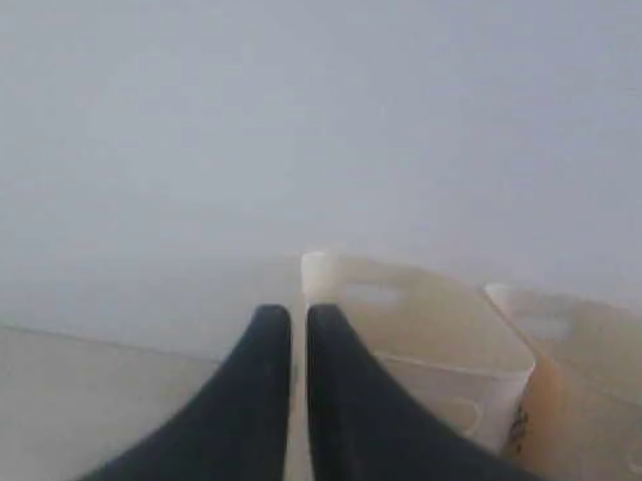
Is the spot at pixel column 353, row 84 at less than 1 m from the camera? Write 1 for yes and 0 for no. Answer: 1
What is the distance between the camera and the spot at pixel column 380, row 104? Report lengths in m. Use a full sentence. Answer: Measured from the camera, the spot at pixel column 380, row 104 is 0.632 m away.
